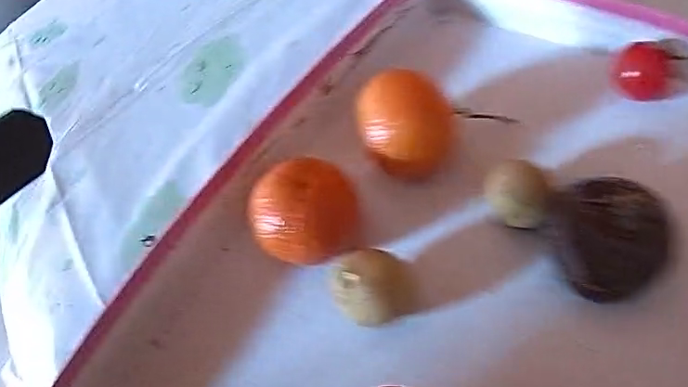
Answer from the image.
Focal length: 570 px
Query: Were the photo reflected across its horizontal midline, where would the dark fruit near (609, 227) end up, right or left?
Result: Right
Query: Which is horizontally closer to the left edge of the image, the small orange near (305, 206) or the dark fruit near (609, 227)?
Result: The small orange
